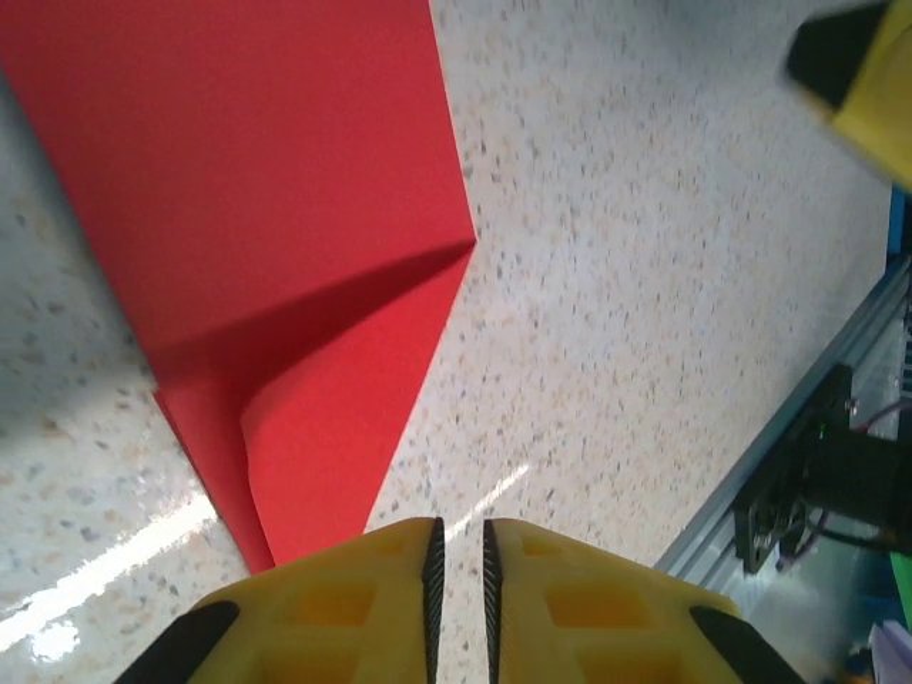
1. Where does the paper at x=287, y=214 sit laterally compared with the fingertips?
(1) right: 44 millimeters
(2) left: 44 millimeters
(2) left: 44 millimeters
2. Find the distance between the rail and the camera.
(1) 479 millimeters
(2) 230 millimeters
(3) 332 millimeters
(3) 332 millimeters
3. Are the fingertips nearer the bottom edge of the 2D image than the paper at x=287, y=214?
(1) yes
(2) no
(1) yes
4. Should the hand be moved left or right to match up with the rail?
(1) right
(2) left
(1) right
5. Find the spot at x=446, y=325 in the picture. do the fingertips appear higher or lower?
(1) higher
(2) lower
(2) lower
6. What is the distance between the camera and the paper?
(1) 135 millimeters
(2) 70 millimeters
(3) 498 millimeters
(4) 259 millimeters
(1) 135 millimeters
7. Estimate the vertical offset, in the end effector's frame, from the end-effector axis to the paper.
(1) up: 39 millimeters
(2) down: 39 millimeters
(1) up: 39 millimeters
